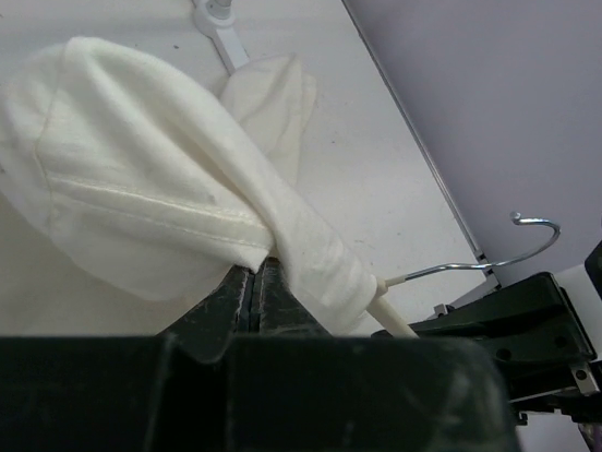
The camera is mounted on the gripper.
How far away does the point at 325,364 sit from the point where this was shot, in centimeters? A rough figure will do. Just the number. 3
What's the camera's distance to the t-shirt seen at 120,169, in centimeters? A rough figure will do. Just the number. 14
